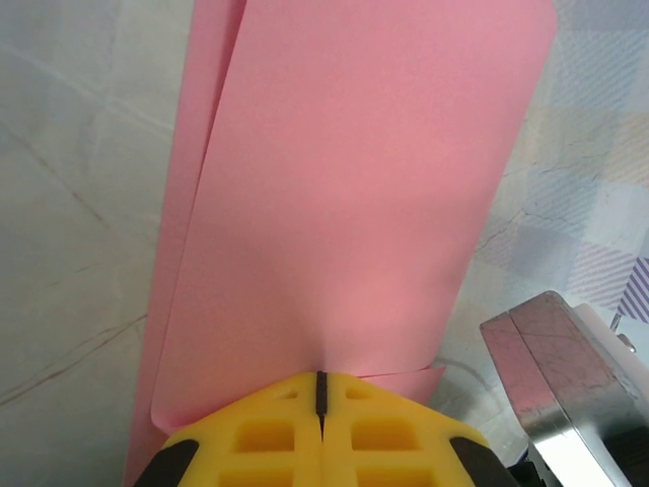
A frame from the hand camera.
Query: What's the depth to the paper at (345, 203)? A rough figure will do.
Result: Around 80 millimeters
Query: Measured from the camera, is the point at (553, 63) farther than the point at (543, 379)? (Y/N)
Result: Y
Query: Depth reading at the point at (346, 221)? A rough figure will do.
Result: Around 82 millimeters
